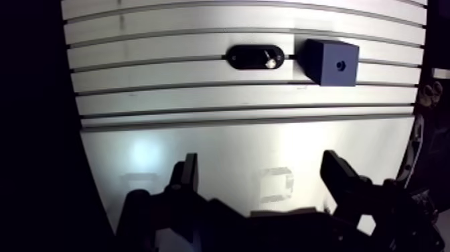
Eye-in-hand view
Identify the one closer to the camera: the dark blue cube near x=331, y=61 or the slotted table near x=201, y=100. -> the dark blue cube
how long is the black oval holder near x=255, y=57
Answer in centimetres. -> approximately 11.1cm
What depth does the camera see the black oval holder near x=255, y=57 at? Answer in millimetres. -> approximately 440mm
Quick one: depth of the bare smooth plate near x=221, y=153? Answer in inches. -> approximately 20.7in
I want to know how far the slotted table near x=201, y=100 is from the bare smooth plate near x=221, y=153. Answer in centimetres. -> approximately 11.8cm
